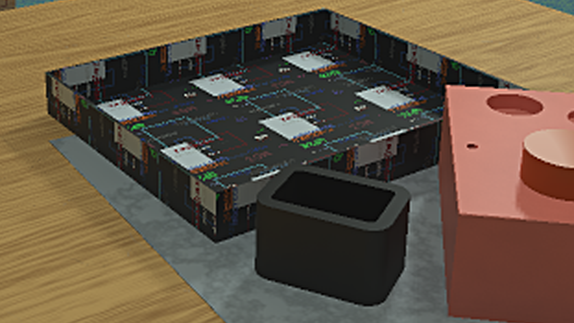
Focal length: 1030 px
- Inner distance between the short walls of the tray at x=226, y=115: 27cm
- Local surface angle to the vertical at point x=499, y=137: 90 degrees
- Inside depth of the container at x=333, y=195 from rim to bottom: 4cm
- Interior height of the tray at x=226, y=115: 3cm
